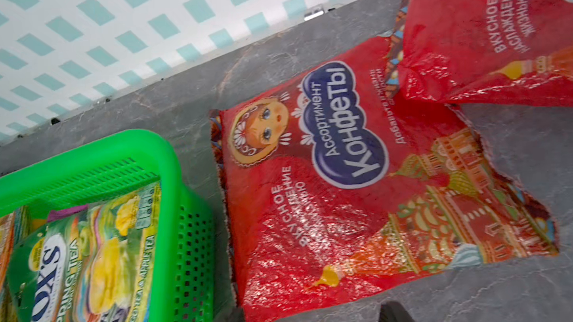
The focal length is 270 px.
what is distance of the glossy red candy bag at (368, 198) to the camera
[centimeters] 19.9 cm
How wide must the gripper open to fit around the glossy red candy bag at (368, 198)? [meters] 0.218 m
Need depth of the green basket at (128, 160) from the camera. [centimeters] 24.4 cm
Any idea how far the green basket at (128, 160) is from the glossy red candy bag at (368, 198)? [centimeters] 21.8 cm
